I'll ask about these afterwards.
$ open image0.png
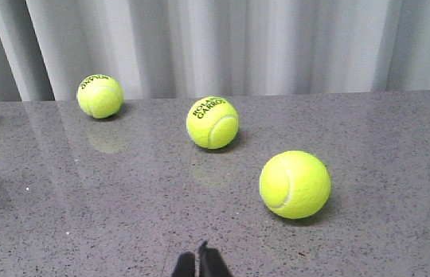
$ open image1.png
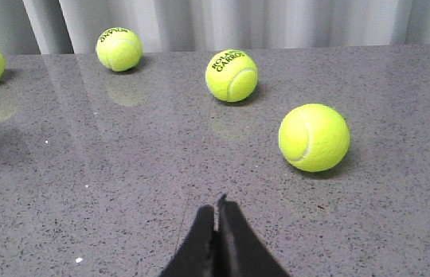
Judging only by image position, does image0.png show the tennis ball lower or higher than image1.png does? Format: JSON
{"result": "lower"}
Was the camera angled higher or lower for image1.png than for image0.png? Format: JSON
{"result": "lower"}
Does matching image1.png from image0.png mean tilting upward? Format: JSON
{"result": "no"}
